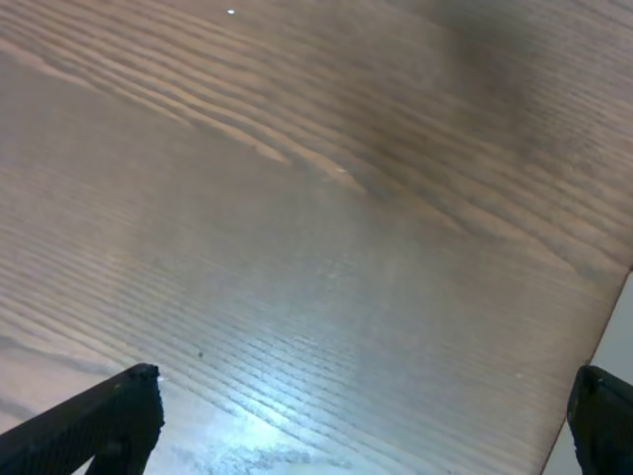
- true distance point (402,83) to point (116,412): 292 millimetres
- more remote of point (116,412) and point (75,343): Point (75,343)
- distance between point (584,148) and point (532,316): 130 millimetres
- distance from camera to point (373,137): 313 millimetres
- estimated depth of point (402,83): 314 millimetres
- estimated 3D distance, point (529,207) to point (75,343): 340 millimetres
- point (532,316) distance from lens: 292 millimetres
